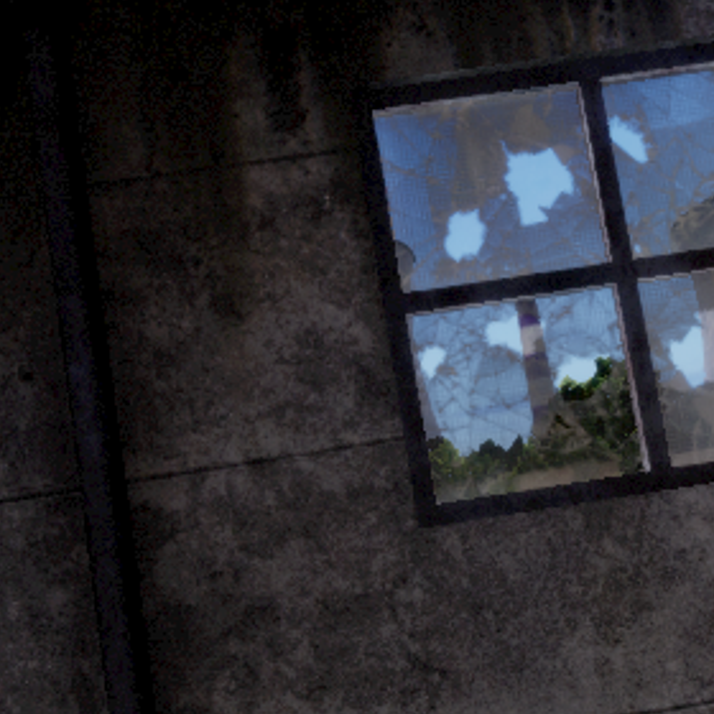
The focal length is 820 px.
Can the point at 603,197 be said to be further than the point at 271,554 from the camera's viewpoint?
Yes

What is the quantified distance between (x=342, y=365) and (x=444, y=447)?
61.4 feet

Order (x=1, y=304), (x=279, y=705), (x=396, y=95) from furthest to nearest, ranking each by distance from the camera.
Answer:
1. (x=396, y=95)
2. (x=1, y=304)
3. (x=279, y=705)

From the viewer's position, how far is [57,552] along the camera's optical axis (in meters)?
3.58

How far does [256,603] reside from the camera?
3.51 m

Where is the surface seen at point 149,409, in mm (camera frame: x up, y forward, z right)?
(-260, 3738, -935)

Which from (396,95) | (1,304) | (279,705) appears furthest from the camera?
(396,95)

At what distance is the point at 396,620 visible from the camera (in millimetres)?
3474

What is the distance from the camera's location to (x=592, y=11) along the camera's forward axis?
418 cm

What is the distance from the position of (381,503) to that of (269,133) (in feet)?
5.91

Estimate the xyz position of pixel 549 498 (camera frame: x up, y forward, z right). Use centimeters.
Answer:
(-66, 366, 89)

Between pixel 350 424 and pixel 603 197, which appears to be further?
pixel 603 197

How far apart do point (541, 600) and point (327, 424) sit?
4.09ft

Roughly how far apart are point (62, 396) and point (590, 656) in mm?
2642

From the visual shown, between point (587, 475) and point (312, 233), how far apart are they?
24536 mm

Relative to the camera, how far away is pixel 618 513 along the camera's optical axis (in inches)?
141

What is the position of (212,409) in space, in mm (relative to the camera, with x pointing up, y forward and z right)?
(-259, 3733, -648)

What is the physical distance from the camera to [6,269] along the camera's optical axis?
3.92 metres

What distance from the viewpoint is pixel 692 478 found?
3.67m

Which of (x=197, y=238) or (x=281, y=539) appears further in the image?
(x=197, y=238)

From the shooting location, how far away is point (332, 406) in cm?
372

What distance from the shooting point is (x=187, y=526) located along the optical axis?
3.60 metres

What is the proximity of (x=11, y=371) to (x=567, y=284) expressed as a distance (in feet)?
8.48
